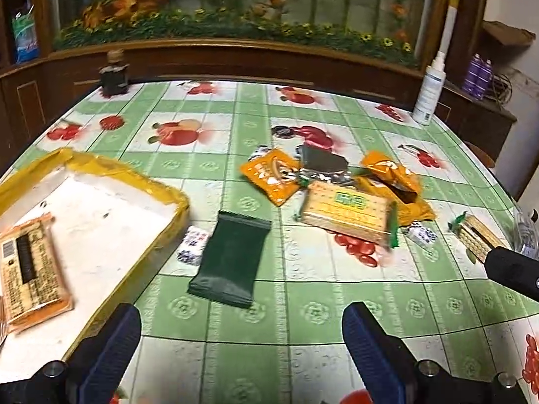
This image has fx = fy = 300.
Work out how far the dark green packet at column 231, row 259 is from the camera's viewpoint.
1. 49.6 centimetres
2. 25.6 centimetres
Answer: 2
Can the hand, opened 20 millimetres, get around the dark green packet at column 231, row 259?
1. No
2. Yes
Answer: 1
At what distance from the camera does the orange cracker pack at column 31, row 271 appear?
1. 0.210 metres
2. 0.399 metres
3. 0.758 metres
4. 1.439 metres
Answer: 1
